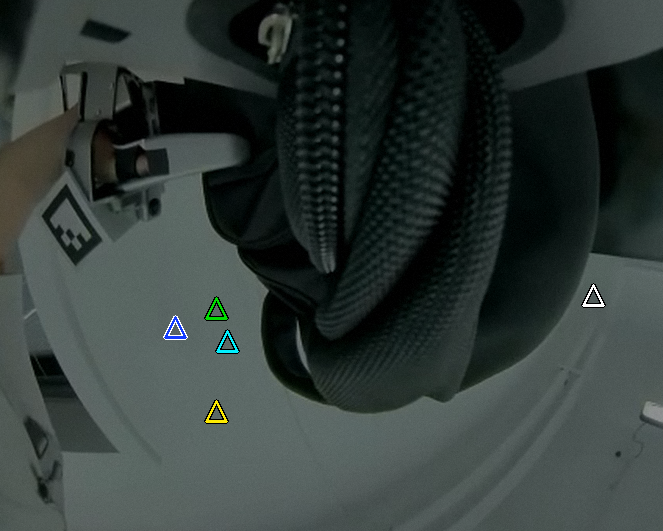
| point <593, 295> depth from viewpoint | 1662 mm |
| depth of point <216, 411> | 677 mm |
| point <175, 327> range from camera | 579 mm |
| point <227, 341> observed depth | 636 mm |
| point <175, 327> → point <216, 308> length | 119 mm |
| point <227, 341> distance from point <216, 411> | 257 mm |
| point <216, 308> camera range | 603 mm |
